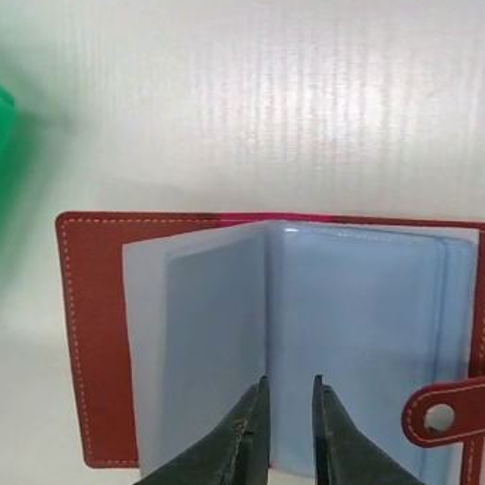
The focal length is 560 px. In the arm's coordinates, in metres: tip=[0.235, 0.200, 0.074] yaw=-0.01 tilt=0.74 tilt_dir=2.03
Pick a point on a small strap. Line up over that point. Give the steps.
Small strap: at (484, 400)
Going straight down, the gripper lands at: (353, 349)
Gap right in the picture ≈ 0.047 m
Gap up in the picture ≈ -0.008 m
Picture right, in the arm's axes = (cos(yaw), sin(yaw)) = (cos(-0.01), sin(-0.01)) = (1.000, -0.010)
Picture up, in the arm's axes = (-sin(yaw), cos(yaw)) = (0.010, 1.000)
Move = gap right × picture right + gap up × picture up = 0.047 × (1.000, -0.010) + (-0.008) × (0.010, 1.000) = (0.047, -0.008) m
Target = tip + move = (0.235, 0.200) + (0.047, -0.008) = (0.282, 0.192) m
Length of the move = √(0.047² + (-0.008)²) = 0.048 m
Lined up already (within 0.02 m)? 0.048 ≥ 0.02, so no
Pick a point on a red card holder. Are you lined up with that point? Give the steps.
Red card holder: at (92, 238)
Going straight down, the gripper lands at: (353, 349)
Gap right in the picture ≈ -0.097 m
Gap up in the picture ≈ 0.038 m
Picture right, in the arm's axes = (cos(yaw), sin(yaw)) = (cos(-0.01), sin(-0.01)) = (1.000, -0.010)
Picture up, in the arm's axes = (-sin(yaw), cos(yaw)) = (0.010, 1.000)
Move = gap right × picture right + gap up × picture up = -0.097 × (1.000, -0.010) + 0.038 × (0.010, 1.000) = (-0.097, 0.039) m
Target = tip + move = (0.235, 0.200) + (-0.097, 0.039) = (0.138, 0.239) m
Length of the move = √((-0.097)² + 0.039²) = 0.105 m
Lined up (within 0.02 m)? 0.105 ≥ 0.02, so no
